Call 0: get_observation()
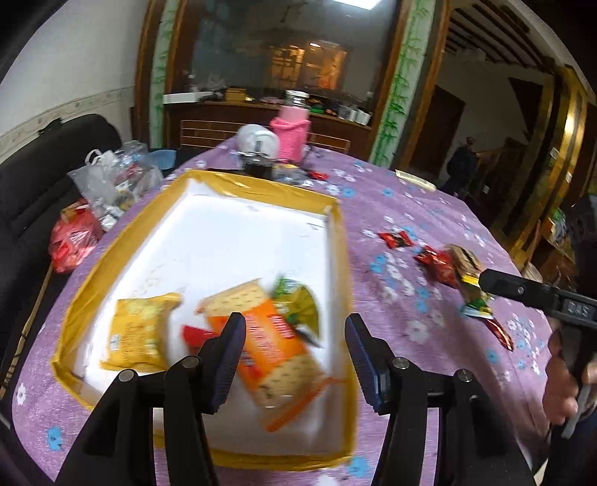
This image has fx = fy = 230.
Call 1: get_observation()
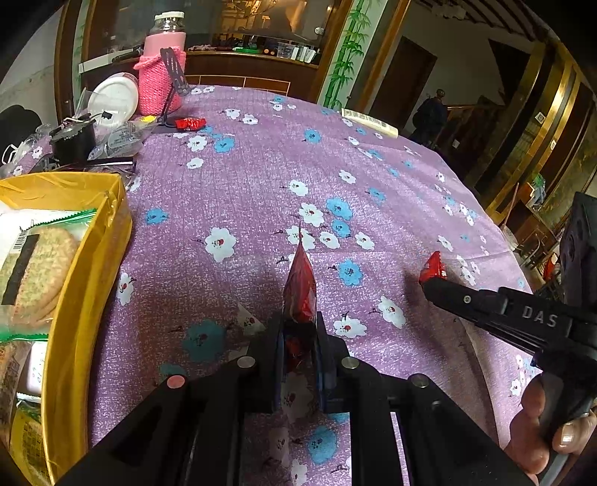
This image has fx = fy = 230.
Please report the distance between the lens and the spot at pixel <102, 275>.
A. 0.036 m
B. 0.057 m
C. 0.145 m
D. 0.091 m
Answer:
D
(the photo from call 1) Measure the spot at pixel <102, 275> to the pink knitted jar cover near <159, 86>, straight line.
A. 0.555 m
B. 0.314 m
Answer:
B
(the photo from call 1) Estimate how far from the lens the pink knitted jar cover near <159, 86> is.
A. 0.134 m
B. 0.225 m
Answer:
B
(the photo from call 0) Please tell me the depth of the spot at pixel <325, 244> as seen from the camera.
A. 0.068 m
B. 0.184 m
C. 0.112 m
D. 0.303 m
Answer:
D
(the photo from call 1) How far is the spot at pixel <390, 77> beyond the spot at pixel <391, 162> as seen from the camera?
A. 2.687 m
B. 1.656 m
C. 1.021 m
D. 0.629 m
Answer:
A
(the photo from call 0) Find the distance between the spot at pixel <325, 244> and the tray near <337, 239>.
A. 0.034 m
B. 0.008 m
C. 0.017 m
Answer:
A
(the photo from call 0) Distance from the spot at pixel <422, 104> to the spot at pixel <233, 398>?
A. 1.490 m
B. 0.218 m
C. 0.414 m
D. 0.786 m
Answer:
A
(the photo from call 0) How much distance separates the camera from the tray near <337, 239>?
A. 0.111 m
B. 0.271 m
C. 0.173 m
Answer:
B
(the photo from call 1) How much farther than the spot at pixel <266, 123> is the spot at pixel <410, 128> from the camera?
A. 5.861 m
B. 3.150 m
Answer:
B
